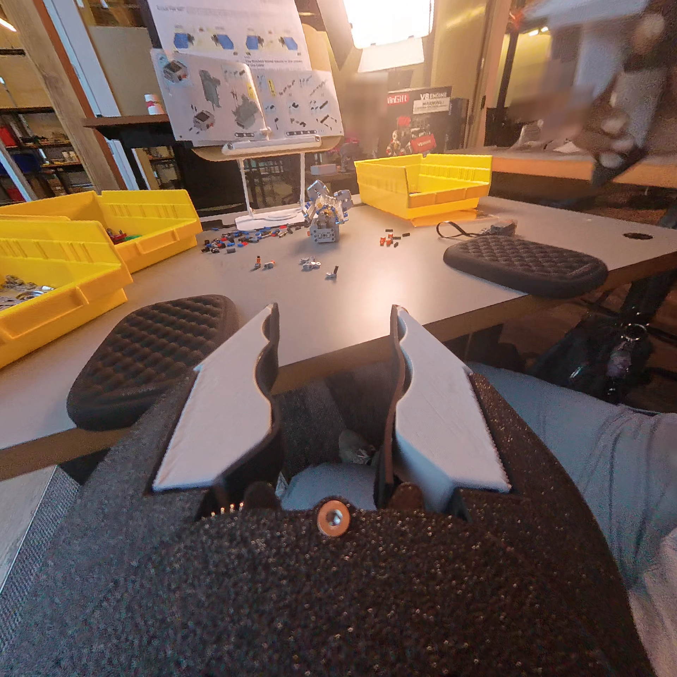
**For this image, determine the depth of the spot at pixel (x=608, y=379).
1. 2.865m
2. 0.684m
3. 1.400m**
2. 0.684m

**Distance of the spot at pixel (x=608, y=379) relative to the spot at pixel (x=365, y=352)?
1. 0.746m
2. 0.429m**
1. 0.746m

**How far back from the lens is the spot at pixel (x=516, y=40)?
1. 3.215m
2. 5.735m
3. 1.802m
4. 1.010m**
3. 1.802m

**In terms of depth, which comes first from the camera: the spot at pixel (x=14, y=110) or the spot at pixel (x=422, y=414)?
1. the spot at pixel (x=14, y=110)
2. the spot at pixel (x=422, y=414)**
2. the spot at pixel (x=422, y=414)

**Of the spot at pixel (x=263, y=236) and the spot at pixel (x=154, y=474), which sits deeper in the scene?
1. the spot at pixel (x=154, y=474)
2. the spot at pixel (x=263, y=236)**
2. the spot at pixel (x=263, y=236)

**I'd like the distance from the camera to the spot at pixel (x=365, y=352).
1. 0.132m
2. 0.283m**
2. 0.283m

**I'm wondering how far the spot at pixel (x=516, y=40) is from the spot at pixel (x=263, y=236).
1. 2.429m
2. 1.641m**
1. 2.429m

